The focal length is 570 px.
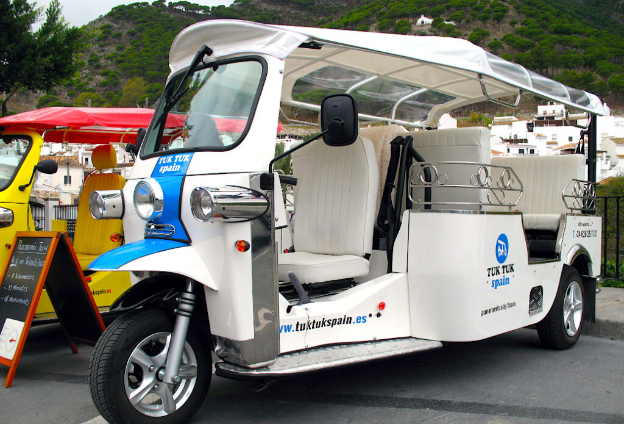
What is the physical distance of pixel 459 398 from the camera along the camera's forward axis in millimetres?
4098

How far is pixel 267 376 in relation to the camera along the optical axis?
3.35 metres

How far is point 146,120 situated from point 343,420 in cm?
517

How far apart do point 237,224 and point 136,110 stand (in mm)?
4860

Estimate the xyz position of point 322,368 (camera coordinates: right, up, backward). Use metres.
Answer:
(0.07, -0.98, -3.56)

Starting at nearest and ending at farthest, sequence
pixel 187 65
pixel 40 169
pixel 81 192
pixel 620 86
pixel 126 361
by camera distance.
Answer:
pixel 126 361
pixel 187 65
pixel 40 169
pixel 81 192
pixel 620 86

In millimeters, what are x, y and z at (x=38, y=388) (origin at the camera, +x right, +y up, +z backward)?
(-2174, -1401, -4539)

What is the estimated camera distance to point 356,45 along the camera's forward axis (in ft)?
12.7

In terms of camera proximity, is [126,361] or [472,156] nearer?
[126,361]

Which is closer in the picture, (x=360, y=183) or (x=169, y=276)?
(x=169, y=276)

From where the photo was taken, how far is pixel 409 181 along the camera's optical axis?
15.8 ft

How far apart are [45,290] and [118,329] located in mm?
2671

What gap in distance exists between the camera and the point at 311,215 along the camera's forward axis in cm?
504

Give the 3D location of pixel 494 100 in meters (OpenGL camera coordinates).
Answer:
(1.73, 1.05, -5.39)

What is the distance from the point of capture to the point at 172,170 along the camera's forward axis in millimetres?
3701

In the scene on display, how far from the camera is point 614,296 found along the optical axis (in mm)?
7703

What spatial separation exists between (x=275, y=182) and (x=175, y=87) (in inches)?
47.7

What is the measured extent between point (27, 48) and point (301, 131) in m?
8.28

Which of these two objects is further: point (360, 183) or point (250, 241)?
point (360, 183)

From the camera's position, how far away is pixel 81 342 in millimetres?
4895

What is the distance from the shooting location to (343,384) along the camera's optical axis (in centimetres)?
442

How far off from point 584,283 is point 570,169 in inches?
50.1

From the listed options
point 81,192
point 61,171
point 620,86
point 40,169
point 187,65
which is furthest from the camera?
point 620,86
